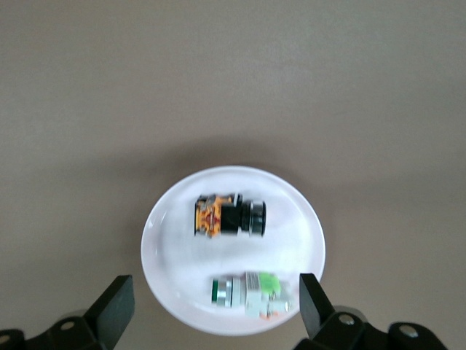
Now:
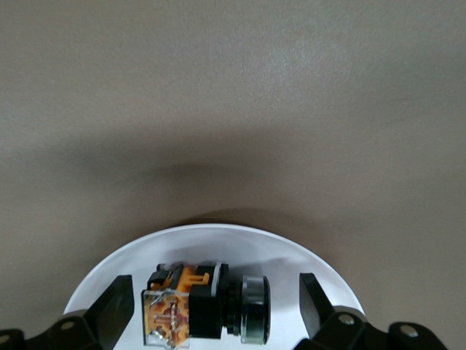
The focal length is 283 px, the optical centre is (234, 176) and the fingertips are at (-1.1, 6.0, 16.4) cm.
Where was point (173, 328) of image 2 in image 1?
[211, 225]
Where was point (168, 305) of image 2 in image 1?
[209, 211]
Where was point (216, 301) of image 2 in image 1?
[236, 210]
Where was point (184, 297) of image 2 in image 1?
[218, 206]
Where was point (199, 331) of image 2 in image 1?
[226, 227]
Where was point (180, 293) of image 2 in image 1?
[216, 205]
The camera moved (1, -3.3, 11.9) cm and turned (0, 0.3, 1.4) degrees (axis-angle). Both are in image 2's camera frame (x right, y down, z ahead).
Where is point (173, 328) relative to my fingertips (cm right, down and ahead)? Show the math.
Match in image 1: (211, 225)
Lens distortion: small
Corrected for the turn = (211, 225) rotated by (0, -0.3, -1.4) degrees = (211, 226)
Disparity in y = 226 − 328 = -102 px
Pixels from centre = 226 − 176 = 50 px
Depth = (focal length × move down − pixels from centre × move ahead) ÷ disparity = (283 × (-3.3) − 50 × 11.9) ÷ (-102) = (-933.9 − 595) ÷ (-102) = -1528.9 ÷ (-102) = 15.0 cm
Right of the camera ≈ -3.3 cm
Down from the camera ≈ 8.2 cm
From the fingertips = (right, down, depth) − fingertips = (-3.3, 8.2, 15.0) − (-1.1, 6.0, 16.4) = (-2.2, 2.2, -1.4) cm
Between the fingers? no
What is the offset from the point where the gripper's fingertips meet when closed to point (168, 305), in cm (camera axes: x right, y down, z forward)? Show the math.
Match in image 1: (209, 211)
Lens distortion: small
Corrected for the turn = (209, 211) rotated by (0, -0.3, -1.4) degrees = (208, 212)
Disparity in y = 212 − 305 = -93 px
Pixels from centre = 212 − 176 = 36 px
Depth = (focal length × move down − pixels from centre × move ahead) ÷ disparity = (283 × (-3.3) − 36 × 11.9) ÷ (-93) = (-933.9 − 428.4) ÷ (-93) = -1362.3 ÷ (-93) = 14.6 cm
Right of the camera = (x − centre x) × depth ÷ focal length = (168 − 234) × 14.6 ÷ 283 = -3.4 cm
Down from the camera = (y − centre y) × depth ÷ focal length = (305 − 176) × 14.6 ÷ 283 = 6.7 cm
From the fingertips = (right, down, depth) − fingertips = (-3.4, 6.7, 14.6) − (-1.1, 6.0, 16.4) = (-2.3, 0.7, -1.8) cm
Between the fingers? maybe
